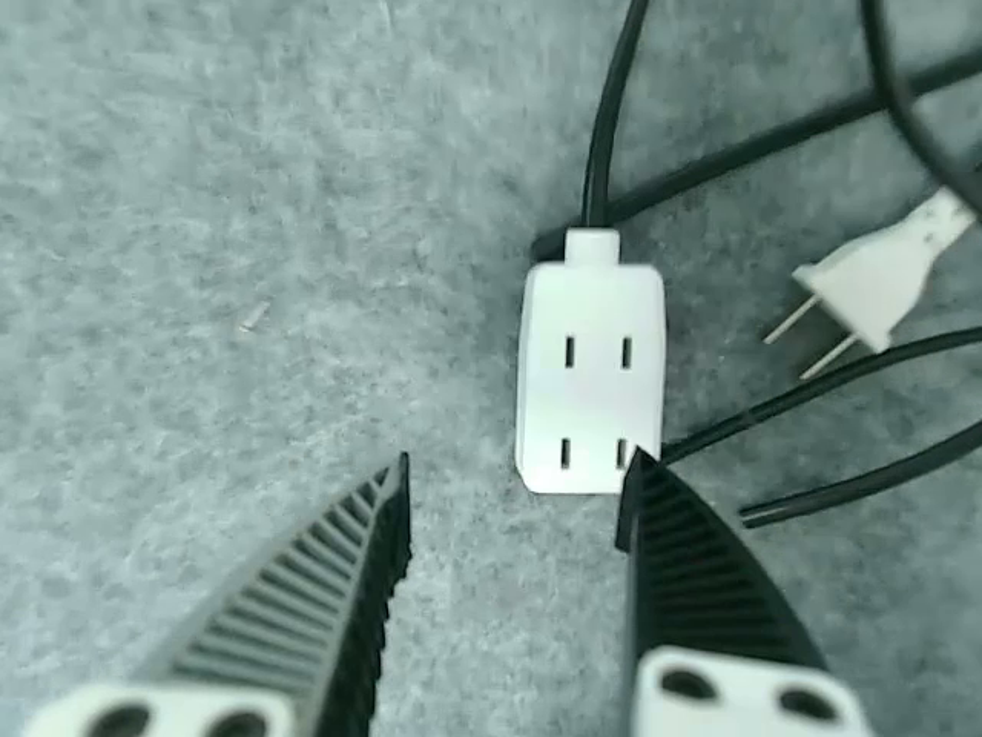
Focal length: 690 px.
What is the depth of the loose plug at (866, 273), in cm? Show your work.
Physical span ≈ 2.1 cm
Edges: (848, 241), (895, 325)
Span in pixels = √((895 - 848)² + (325 - 241)²) = 96 px
Distance = focal length · physical span / span in pixels = 690 · 2.1 / 96 = 15.1 cm
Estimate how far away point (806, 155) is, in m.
0.16
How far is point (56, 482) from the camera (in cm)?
17.1
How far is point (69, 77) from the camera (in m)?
0.16
